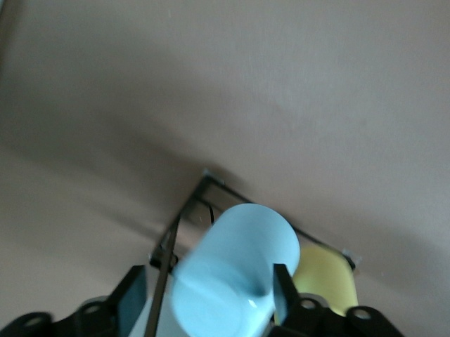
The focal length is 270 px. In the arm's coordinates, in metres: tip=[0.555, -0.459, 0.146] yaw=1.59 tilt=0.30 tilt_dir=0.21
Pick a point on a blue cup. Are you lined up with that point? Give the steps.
Blue cup: at (236, 277)
Where the gripper would land: (210, 274)
Gap right in the image ≈ 0.016 m
Gap up in the image ≈ 0.001 m
Image right, in the arm's axes = (cos(yaw), sin(yaw)) = (cos(1.59), sin(1.59)) = (-0.019, 1.000)
Image up, in the arm's axes = (-sin(yaw), cos(yaw)) = (-1.000, -0.019)
Move = gap right * image right + gap up * image up = 0.016 * (-0.019, 1.000) + 0.001 * (-1.000, -0.019) = (-0.001, 0.016) m
New position = tip + move = (0.555, -0.459) + (-0.001, 0.016) = (0.554, -0.443) m
Length of the move = sqrt((-0.001)^2 + 0.016^2) = 0.016 m
Lined up (within 0.02 m)? 0.016 < 0.02, so yes
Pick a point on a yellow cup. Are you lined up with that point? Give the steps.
Yellow cup: at (323, 277)
Where the gripper would land: (210, 274)
Gap right in the image ≈ 0.114 m
Gap up in the image ≈ -0.089 m
Image right, in the arm's axes = (cos(yaw), sin(yaw)) = (cos(1.59), sin(1.59)) = (-0.019, 1.000)
Image up, in the arm's axes = (-sin(yaw), cos(yaw)) = (-1.000, -0.019)
Move = gap right * image right + gap up * image up = 0.114 * (-0.019, 1.000) + (-0.089) * (-1.000, -0.019) = (0.087, 0.116) m
New position = tip + move = (0.555, -0.459) + (0.087, 0.116) = (0.642, -0.343) m
Length of the move = sqrt(0.087^2 + 0.116^2) = 0.145 m
Lined up (within 0.02 m)? 0.145 >= 0.02, so no
